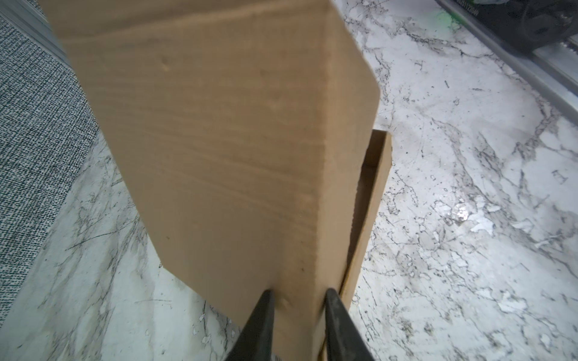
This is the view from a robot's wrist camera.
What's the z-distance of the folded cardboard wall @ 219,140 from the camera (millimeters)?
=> The folded cardboard wall @ 219,140 sits about 74 mm away.
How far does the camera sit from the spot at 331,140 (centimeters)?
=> Depth: 5.8 cm.
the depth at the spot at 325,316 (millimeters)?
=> The spot at 325,316 sits about 90 mm away.
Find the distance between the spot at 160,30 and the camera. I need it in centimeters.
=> Around 6.6 cm.
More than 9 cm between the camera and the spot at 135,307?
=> yes
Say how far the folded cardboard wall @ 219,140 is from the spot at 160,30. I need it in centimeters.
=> I'd say 3.7 cm.
